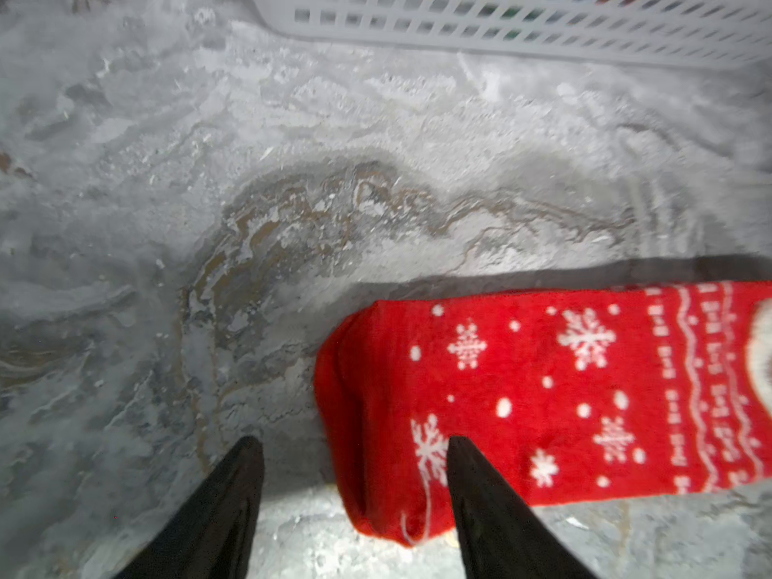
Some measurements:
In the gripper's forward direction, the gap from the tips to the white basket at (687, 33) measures 0.123m.
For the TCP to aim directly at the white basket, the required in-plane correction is 0.157m right and 0.115m up.
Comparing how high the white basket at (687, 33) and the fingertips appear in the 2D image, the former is higher.
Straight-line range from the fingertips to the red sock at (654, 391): 0.133m.
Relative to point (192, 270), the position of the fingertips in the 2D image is lower.
